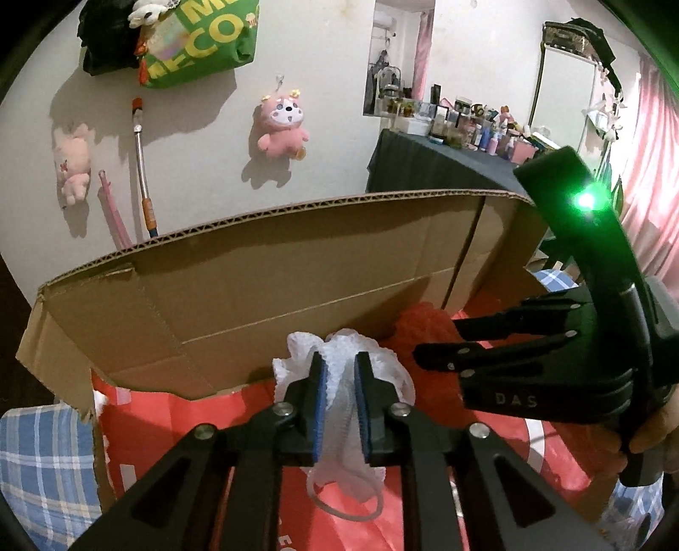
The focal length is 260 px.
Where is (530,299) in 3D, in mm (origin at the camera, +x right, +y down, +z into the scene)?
(139, 4, 154)

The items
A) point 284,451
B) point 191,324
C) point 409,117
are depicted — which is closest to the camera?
point 284,451

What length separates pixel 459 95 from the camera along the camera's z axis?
0.887m

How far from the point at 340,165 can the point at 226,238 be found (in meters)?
1.002

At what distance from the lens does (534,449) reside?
0.149 metres

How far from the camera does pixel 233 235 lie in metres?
0.103

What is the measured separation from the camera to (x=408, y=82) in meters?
0.784

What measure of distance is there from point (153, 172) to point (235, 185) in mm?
317

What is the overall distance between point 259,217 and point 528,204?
0.700 ft

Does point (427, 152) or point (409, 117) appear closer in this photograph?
point (427, 152)

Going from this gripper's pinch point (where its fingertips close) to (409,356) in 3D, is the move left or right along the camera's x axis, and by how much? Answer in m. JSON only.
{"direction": "right", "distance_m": 0.050}

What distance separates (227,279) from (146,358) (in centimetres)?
7.8

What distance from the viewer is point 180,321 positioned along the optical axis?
0.388 ft

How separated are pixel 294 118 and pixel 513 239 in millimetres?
766

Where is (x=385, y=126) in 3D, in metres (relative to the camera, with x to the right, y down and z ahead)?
(0.185, -0.693, 0.899)

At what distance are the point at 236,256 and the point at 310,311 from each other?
0.063 m

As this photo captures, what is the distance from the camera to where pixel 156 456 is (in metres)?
0.110

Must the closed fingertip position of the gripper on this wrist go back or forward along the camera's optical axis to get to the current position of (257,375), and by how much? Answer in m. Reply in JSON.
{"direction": "forward", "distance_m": 0.052}

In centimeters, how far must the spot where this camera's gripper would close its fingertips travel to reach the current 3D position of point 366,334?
8.0

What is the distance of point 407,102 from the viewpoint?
0.824m

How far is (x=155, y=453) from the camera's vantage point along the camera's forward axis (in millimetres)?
111

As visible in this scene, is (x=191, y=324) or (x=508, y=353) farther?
(x=191, y=324)

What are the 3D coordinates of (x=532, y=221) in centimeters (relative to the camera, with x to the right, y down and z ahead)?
(17.0, -6.5, 17.7)

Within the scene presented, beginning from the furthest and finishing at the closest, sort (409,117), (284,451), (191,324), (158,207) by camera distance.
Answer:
(409,117) → (158,207) → (191,324) → (284,451)

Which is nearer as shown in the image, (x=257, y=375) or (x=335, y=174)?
(x=257, y=375)

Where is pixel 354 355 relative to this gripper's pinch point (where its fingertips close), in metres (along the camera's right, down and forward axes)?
(0.007, -0.005, -0.008)

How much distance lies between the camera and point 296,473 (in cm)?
14.2
